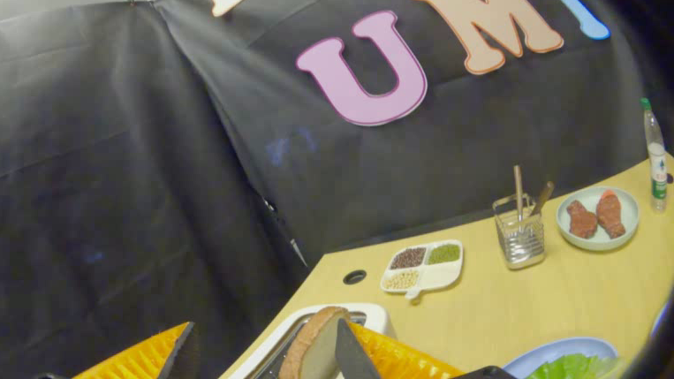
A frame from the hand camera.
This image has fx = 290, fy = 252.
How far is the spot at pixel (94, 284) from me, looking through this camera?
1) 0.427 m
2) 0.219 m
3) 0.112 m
1) 0.427 m
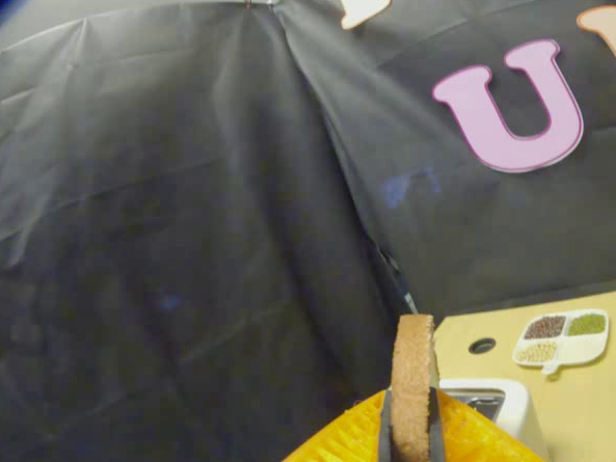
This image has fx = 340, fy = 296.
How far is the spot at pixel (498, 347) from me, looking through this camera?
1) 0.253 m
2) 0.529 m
2) 0.529 m
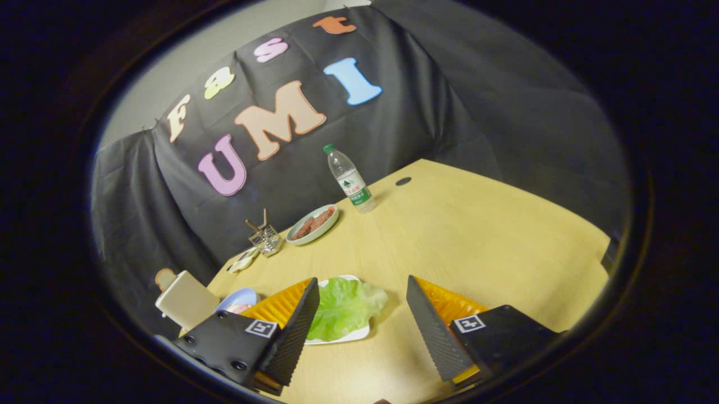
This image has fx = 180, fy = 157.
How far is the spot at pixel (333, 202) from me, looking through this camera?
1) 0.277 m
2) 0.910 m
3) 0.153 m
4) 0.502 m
2) 0.910 m
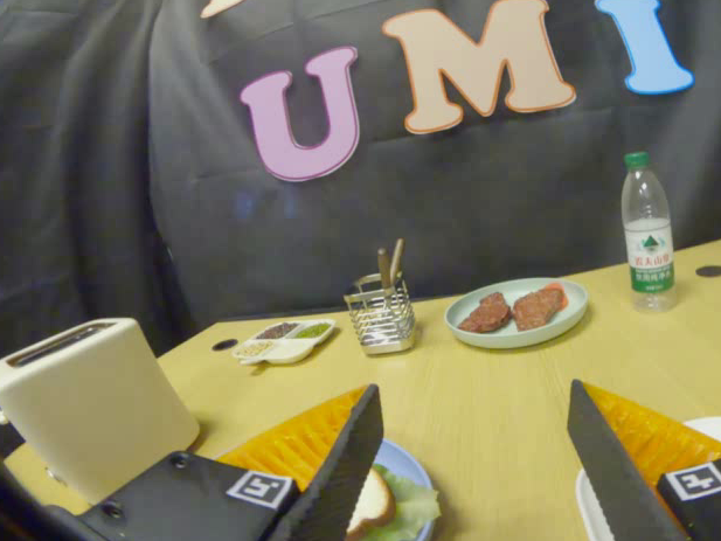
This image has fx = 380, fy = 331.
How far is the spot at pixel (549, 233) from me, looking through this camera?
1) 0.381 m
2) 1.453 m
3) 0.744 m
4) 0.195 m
3) 0.744 m
